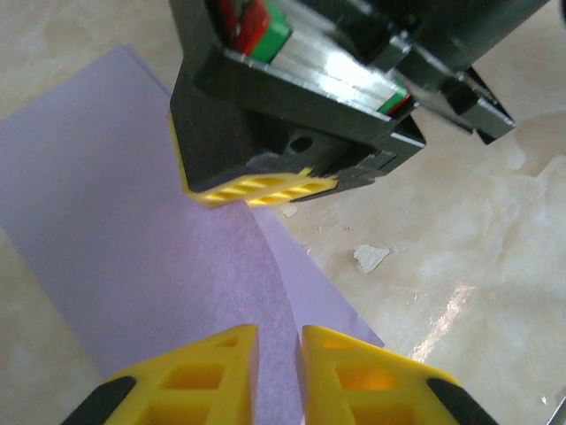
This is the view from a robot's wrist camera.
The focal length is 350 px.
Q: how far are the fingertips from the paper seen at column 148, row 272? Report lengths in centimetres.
8.6 cm
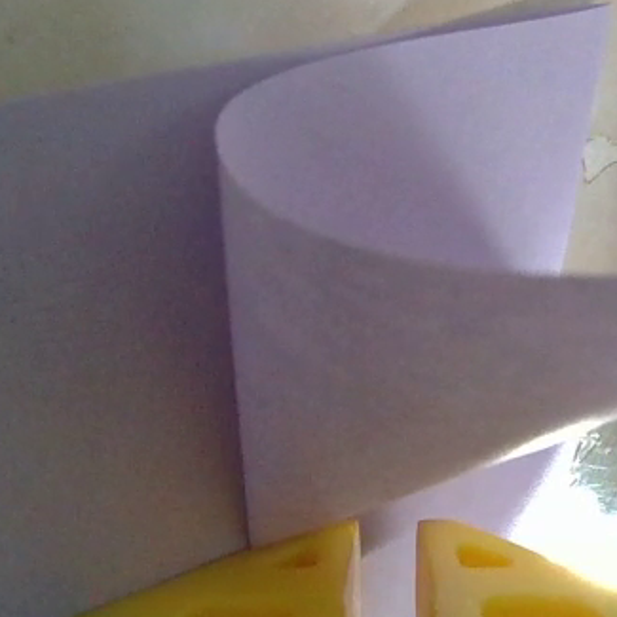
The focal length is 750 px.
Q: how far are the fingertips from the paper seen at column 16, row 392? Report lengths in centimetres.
5.5 cm
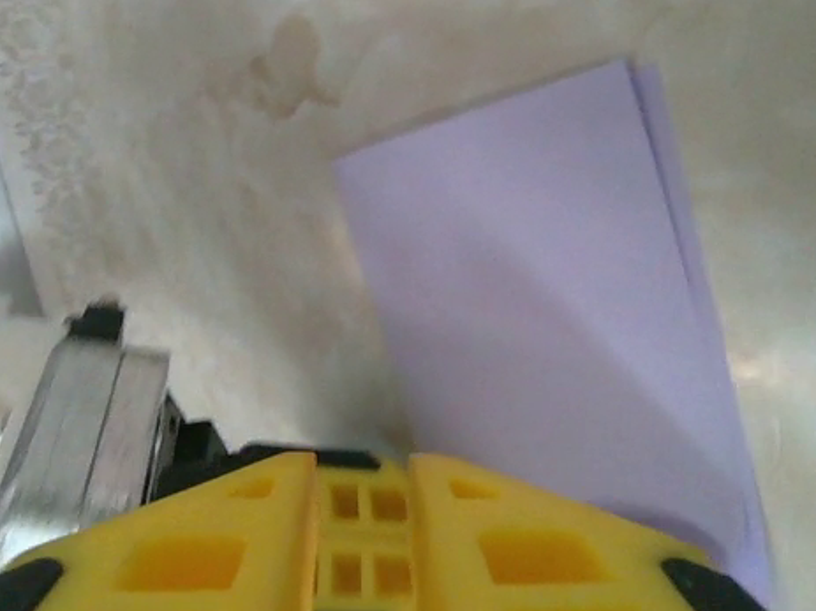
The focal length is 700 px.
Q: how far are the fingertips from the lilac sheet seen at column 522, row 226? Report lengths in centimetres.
7.2 cm
